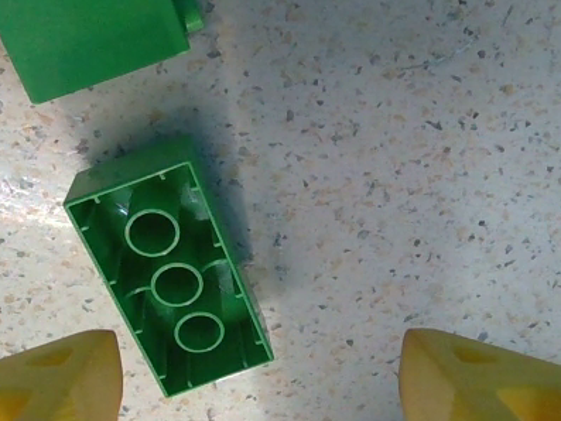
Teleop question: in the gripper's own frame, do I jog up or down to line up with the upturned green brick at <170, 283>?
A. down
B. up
A
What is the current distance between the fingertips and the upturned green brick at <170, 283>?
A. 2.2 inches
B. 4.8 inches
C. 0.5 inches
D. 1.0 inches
A
